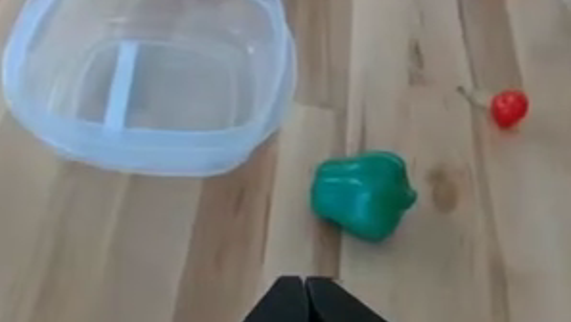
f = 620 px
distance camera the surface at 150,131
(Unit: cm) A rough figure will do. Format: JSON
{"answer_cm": 36}
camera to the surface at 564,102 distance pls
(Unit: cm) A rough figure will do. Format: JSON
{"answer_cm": 47}
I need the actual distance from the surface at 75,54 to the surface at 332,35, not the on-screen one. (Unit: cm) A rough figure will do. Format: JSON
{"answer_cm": 19}
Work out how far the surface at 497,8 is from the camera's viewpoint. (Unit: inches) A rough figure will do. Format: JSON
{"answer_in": 21}
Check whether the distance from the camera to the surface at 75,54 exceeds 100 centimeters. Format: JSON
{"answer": false}
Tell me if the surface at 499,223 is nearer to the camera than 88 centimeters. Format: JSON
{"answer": true}
